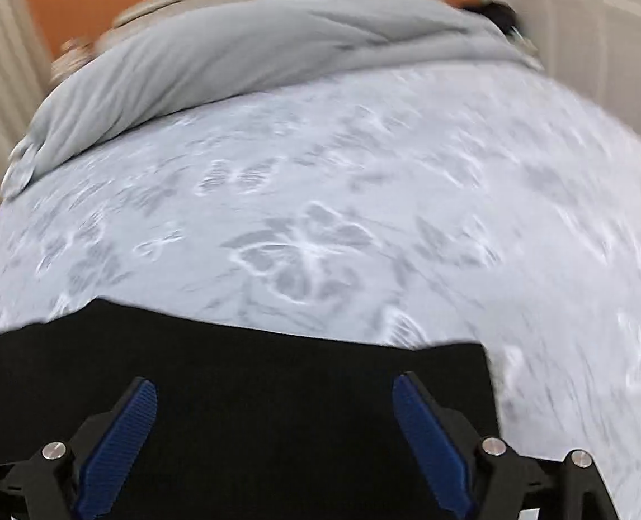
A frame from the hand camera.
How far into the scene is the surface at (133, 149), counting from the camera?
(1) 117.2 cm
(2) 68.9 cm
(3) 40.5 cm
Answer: (2)
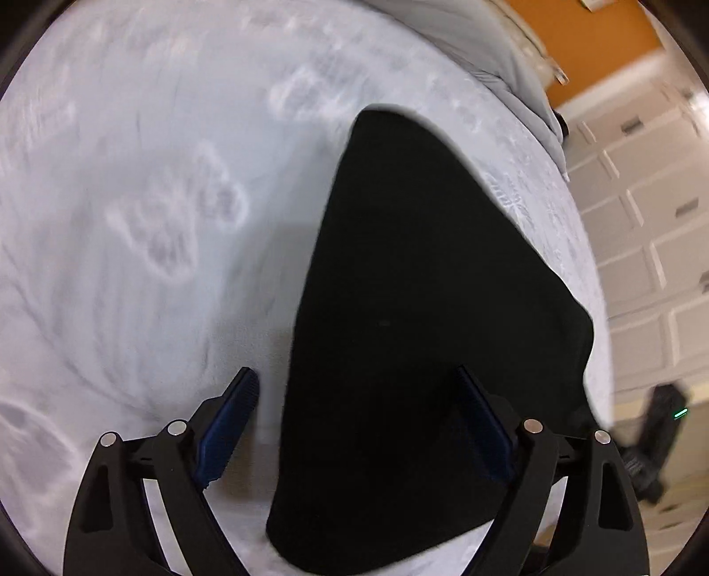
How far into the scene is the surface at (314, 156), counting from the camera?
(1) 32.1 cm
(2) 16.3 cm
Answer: (2)
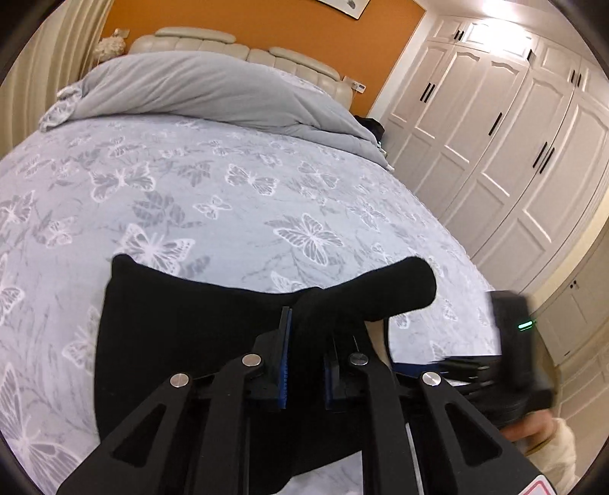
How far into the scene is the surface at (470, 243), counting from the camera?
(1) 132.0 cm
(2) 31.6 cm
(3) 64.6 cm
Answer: (1)
